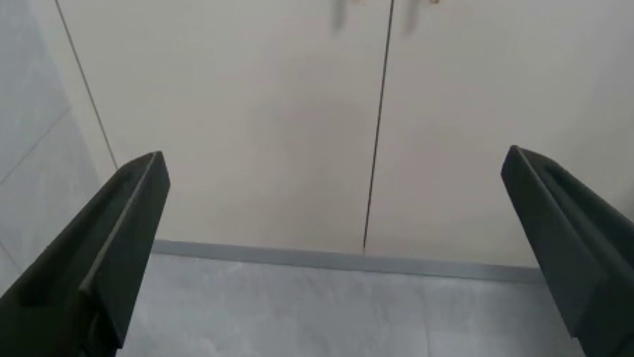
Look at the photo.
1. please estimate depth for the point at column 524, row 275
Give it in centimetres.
87.0 cm
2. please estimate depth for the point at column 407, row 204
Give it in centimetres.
71.3 cm
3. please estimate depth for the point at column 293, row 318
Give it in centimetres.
81.3 cm
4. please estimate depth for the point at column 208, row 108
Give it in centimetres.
61.0 cm
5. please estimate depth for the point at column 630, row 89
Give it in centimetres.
56.0 cm
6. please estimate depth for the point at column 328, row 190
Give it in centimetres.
70.4 cm
